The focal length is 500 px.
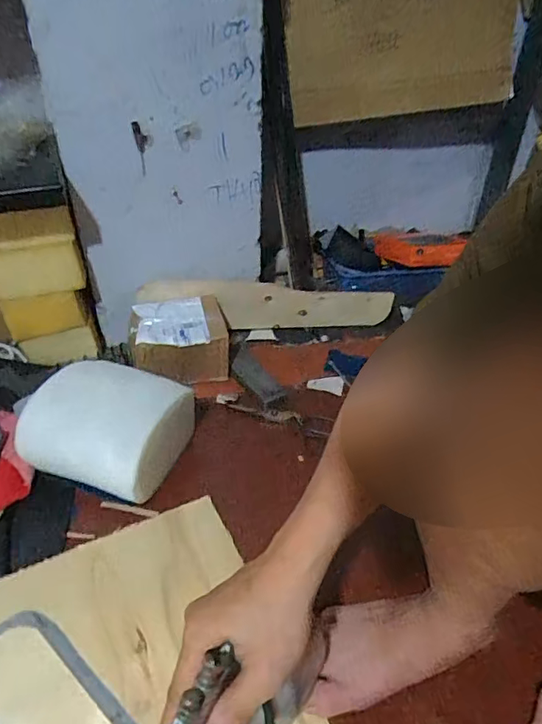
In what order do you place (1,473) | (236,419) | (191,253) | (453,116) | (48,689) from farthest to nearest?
(453,116), (191,253), (236,419), (1,473), (48,689)

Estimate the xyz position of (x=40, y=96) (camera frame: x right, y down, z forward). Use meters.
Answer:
(-0.385, -0.443, 0.833)

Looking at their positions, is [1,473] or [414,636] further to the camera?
[1,473]

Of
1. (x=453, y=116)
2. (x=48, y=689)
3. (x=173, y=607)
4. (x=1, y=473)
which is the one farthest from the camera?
(x=453, y=116)

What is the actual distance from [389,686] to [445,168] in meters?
1.15

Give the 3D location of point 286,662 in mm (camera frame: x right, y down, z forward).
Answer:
(11, 202, 336)

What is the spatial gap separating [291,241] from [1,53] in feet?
2.11

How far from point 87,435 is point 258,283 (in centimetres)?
44.4

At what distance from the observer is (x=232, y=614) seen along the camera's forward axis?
34.7 cm

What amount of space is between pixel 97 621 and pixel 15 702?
3.99 inches

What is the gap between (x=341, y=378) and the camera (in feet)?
3.04

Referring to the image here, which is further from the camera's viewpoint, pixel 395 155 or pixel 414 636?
pixel 395 155

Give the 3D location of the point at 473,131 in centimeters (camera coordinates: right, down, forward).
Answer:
(49.3, -56.2, 121.9)

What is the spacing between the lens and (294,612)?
34.8 cm

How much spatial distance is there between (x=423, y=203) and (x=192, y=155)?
67.8 cm

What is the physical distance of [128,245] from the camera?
920mm

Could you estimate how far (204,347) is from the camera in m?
0.86

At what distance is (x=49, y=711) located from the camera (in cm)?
50.5

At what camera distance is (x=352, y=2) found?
990mm

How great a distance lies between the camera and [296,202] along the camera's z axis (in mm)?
1118

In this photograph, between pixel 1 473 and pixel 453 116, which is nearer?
pixel 1 473

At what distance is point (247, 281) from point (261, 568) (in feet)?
2.28

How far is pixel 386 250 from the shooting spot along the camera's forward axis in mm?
1261
